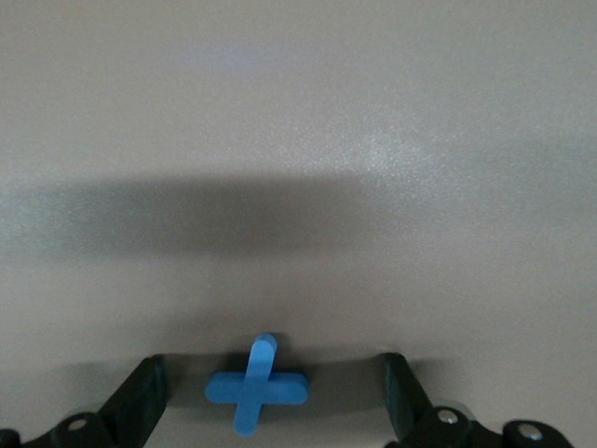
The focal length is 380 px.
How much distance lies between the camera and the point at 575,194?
0.13 m

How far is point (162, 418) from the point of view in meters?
0.14

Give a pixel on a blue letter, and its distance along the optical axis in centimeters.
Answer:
(255, 387), 13.5 centimeters

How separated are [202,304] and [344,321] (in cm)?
5.3

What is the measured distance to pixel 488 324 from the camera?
0.14 m

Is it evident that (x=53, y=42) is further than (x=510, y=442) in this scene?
Yes

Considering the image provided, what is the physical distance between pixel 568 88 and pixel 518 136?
0.02m

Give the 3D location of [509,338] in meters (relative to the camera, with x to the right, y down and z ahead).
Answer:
(0.079, 0.043, 0.138)

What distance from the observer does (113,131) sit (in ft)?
0.43

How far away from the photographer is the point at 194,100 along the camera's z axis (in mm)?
131

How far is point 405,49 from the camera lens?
12.9 centimetres

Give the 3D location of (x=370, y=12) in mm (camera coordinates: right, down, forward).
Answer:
(25, -73, 128)

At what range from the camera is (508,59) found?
5.08 inches

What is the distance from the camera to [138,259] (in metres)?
0.14

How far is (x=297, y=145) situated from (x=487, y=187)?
6.9 cm

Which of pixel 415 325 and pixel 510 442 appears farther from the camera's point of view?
pixel 415 325

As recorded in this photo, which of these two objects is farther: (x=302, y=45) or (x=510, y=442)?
(x=302, y=45)

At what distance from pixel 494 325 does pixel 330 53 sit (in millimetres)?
115
